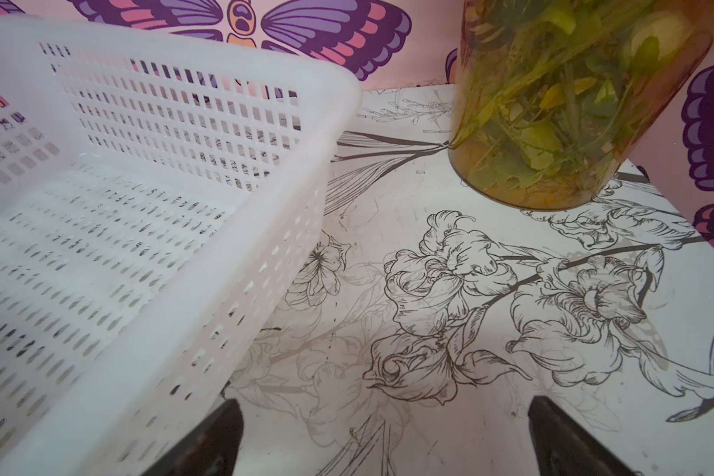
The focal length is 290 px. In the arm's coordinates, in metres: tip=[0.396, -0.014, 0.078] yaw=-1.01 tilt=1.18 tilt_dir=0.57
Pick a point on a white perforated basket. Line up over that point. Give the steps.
White perforated basket: at (156, 145)
Going straight down, the gripper lands at: (390, 453)
Error right in the picture ≈ -0.203 m
Error up in the picture ≈ 0.207 m
Picture right, in the arm's axes = (cos(yaw), sin(yaw)) = (cos(-1.01), sin(-1.01)) = (0.532, -0.847)
Picture up, in the arm's axes = (-sin(yaw), cos(yaw)) = (0.847, 0.532)
Move = error right × picture right + error up × picture up = -0.203 × (0.532, -0.847) + 0.207 × (0.847, 0.532) = (0.067, 0.282) m
New position = tip + move = (0.396, -0.014) + (0.067, 0.282) = (0.463, 0.268) m
Distance to move = √(0.067² + 0.282²) = 0.290 m
Lined up to begin with (within 0.02 m)? 0.290 ≥ 0.02, so no
